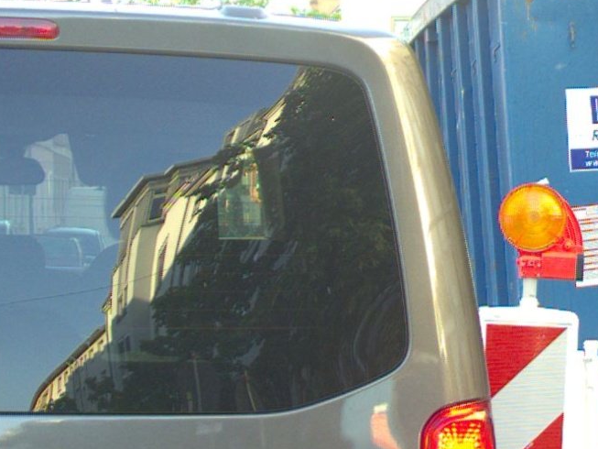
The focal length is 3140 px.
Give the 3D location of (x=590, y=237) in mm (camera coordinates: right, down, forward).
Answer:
(1049, 48, 11276)

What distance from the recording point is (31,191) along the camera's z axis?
5.10 m

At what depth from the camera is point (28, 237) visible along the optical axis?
5.07 meters

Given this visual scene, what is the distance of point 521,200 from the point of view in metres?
12.2

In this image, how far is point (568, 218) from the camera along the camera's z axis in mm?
11250

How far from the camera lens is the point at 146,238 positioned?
5.09 m

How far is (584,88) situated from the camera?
11262 mm

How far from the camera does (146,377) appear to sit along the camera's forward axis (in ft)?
16.7

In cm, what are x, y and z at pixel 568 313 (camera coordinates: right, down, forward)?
(98, 32, 1140)

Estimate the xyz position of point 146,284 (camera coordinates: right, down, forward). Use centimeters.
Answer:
(-25, 10, 508)

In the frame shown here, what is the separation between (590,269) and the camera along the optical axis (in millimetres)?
11146

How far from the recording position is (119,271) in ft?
16.6
